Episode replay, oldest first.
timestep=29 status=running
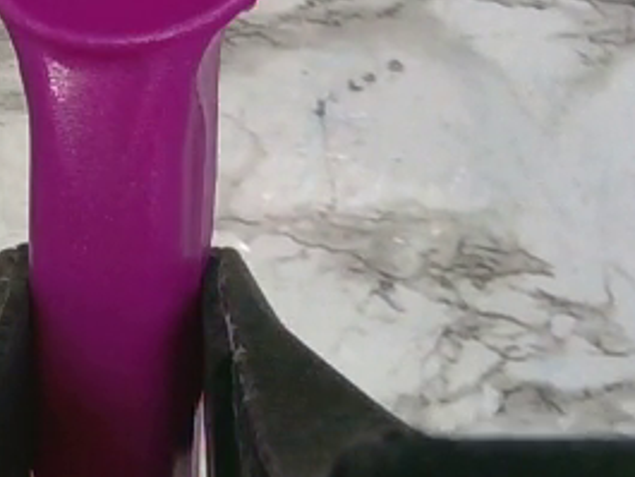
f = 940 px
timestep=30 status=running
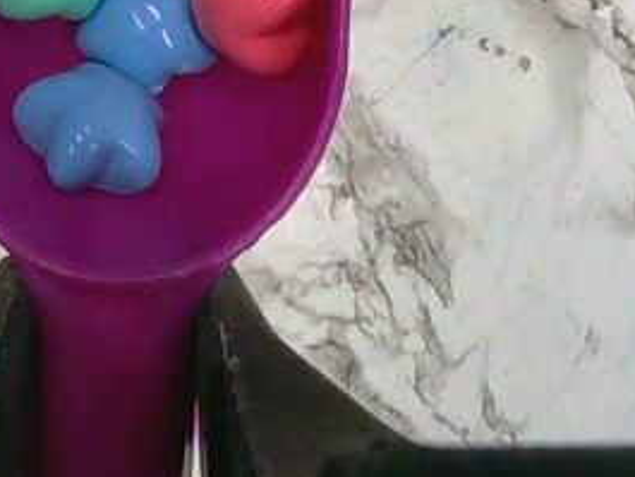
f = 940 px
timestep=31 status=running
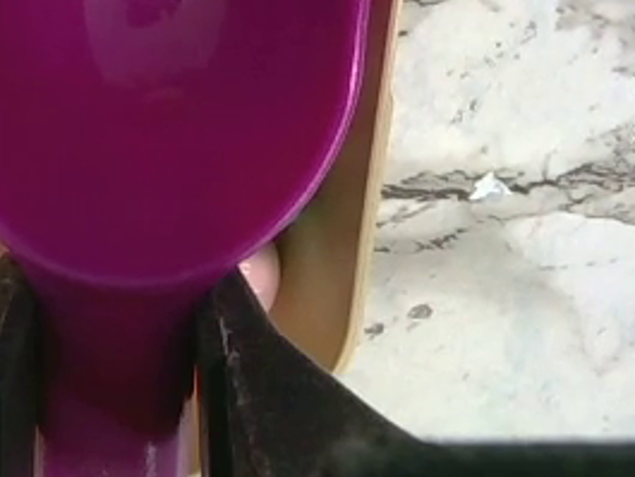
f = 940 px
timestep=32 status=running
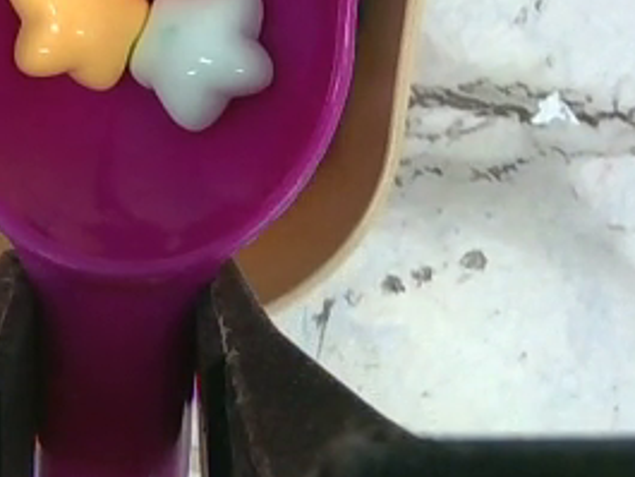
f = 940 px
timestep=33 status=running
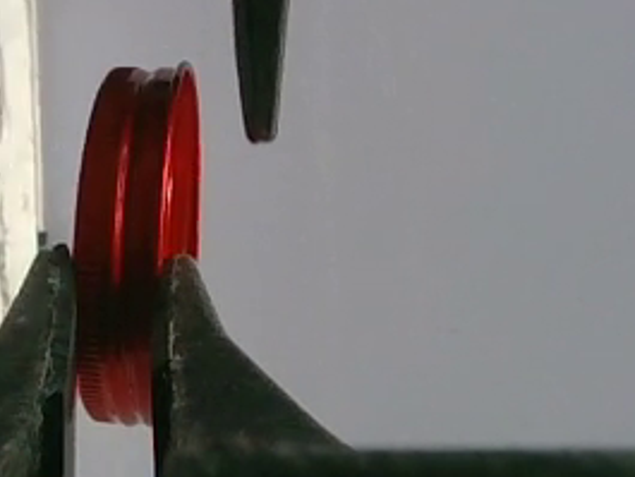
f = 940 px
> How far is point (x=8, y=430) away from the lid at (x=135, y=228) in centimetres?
5.6 cm
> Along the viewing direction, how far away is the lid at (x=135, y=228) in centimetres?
13.5 cm
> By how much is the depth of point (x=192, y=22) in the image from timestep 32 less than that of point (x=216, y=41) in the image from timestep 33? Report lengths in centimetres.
62.7 cm
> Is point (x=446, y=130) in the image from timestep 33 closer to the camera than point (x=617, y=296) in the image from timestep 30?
no
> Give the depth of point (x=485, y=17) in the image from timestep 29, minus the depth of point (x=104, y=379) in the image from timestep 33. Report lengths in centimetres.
25.2 cm
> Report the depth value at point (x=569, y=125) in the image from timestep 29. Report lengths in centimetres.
39.6 cm
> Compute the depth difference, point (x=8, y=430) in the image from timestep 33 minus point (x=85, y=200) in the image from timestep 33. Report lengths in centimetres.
-5.3 cm
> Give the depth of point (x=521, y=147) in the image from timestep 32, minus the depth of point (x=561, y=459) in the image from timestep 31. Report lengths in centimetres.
17.0 cm
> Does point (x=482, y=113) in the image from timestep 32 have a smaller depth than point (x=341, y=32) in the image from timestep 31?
no
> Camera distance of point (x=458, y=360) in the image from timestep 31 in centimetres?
25.5 cm
